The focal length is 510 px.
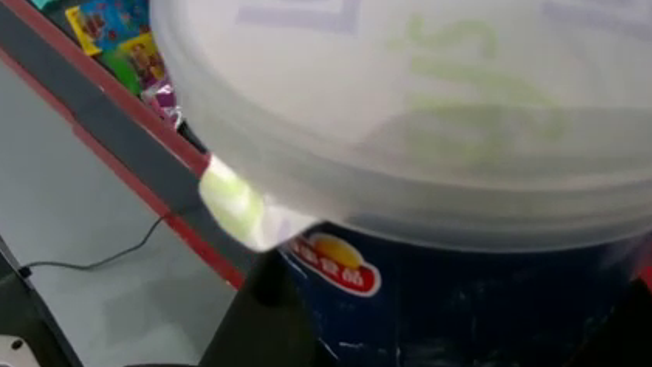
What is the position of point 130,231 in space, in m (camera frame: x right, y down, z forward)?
(-0.470, 0.118, 1.315)

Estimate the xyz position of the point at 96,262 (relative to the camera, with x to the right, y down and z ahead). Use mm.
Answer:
(-540, 189, 1296)

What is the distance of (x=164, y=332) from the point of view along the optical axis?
1.207m

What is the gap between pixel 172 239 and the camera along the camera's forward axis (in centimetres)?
130.4

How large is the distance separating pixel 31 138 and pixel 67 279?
1.407ft

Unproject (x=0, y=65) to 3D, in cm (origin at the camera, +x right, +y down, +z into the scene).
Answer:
(-93.9, -34.4, 160.4)

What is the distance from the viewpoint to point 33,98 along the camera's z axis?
60.35 inches

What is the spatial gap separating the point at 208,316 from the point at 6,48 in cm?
98.0

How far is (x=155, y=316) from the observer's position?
4.020 ft

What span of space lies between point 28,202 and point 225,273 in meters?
0.581

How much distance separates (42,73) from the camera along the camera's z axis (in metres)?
1.477

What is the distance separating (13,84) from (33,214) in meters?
0.439

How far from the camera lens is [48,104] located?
1.511 metres

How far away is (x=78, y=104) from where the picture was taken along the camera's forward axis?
1.412 m

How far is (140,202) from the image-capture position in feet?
4.417

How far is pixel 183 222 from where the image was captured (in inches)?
47.91
